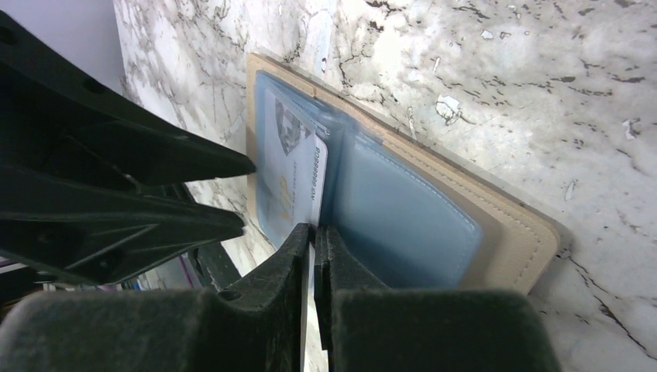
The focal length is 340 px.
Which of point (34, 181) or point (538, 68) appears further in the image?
point (34, 181)

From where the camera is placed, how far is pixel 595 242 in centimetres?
7.6

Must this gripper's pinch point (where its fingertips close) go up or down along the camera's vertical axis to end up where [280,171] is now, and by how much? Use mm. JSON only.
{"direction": "up", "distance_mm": 27}

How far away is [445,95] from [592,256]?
0.06 m

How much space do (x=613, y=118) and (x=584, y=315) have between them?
0.05 metres

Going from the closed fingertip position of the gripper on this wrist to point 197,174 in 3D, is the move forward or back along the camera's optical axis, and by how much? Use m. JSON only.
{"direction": "forward", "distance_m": 0.033}

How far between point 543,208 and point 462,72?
41mm

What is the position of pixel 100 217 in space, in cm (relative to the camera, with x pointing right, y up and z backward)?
(-9.1, -1.2, -13.2)

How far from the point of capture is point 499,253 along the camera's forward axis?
90mm

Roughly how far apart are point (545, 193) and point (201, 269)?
0.40 meters

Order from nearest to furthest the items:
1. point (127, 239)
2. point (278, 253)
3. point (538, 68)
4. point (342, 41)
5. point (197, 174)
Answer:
point (538, 68), point (278, 253), point (342, 41), point (127, 239), point (197, 174)

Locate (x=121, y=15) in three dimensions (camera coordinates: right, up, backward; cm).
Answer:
(-29.2, 24.0, -46.1)

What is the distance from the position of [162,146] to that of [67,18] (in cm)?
51.4

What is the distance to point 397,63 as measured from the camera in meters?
0.11

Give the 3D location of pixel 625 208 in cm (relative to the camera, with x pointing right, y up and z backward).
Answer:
(6.2, -0.4, -7.0)

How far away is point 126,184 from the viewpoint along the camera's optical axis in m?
0.19

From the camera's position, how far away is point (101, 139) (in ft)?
0.52

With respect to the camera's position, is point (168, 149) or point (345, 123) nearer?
point (345, 123)

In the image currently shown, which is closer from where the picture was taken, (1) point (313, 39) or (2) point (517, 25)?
(2) point (517, 25)

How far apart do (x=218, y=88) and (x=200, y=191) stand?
0.14m

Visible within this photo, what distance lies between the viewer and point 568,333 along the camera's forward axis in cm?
8.5

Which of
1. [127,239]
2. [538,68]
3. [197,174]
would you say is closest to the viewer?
[538,68]

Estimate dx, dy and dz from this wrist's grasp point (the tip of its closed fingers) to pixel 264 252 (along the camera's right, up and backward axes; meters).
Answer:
(-0.040, -0.027, -0.089)

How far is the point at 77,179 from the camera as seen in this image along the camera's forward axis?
0.16 meters

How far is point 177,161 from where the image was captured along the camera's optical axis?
0.17 metres

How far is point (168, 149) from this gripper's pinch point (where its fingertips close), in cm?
8.4

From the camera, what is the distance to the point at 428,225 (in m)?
0.11
